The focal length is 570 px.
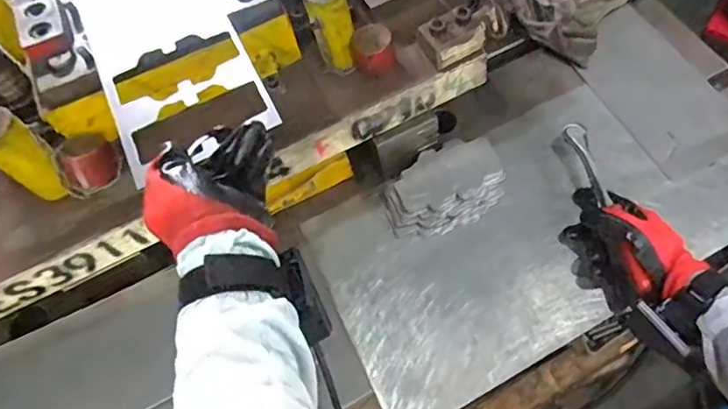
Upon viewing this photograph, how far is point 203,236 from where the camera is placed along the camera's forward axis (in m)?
0.382

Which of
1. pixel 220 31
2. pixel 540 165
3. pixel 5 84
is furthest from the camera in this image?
pixel 540 165

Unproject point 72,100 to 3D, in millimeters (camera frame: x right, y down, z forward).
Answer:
(-264, -98, 561)

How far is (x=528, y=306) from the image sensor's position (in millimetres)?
591

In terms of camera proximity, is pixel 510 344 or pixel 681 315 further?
pixel 510 344

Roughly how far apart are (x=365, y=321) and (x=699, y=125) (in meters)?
0.473

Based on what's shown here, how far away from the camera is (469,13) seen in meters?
0.560

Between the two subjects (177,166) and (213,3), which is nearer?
(177,166)

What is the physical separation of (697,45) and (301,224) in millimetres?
584

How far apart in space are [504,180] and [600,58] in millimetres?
242

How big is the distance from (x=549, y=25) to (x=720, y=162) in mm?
273

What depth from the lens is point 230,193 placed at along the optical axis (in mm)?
438

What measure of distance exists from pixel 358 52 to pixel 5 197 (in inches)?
14.33

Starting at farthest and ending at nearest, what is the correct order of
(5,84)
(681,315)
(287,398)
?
1. (5,84)
2. (681,315)
3. (287,398)

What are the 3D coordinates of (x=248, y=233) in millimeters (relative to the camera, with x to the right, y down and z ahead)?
(-74, 18, 392)

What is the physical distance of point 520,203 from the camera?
2.122 feet

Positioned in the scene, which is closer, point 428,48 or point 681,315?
point 681,315

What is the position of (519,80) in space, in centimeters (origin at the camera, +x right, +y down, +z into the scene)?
(21.4, -17.0, 74.5)

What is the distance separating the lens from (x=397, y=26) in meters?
0.611

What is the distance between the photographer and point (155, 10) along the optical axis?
56.8cm

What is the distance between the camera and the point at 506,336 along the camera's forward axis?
1.901 ft

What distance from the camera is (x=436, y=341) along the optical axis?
1.935 feet

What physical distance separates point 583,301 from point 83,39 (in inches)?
21.65
